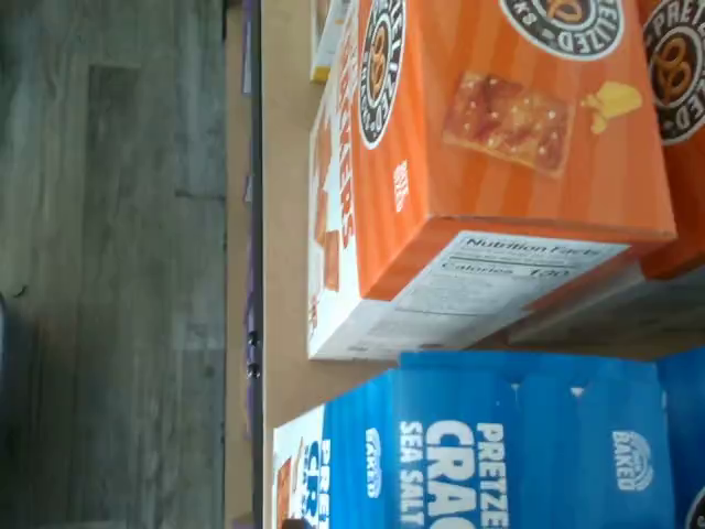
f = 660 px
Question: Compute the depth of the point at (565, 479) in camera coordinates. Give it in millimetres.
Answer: around 147mm

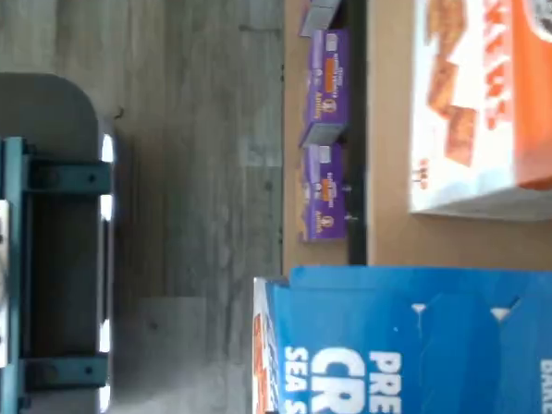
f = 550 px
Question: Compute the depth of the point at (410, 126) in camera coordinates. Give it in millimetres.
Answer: around 345mm

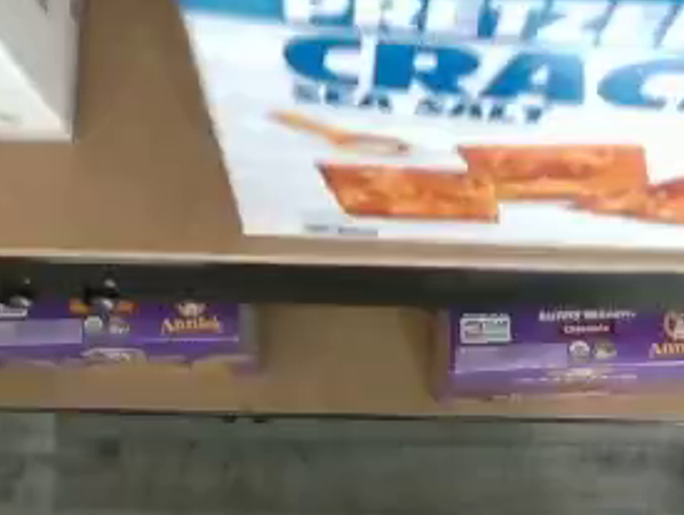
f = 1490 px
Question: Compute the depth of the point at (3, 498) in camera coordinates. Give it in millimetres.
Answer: around 1013mm

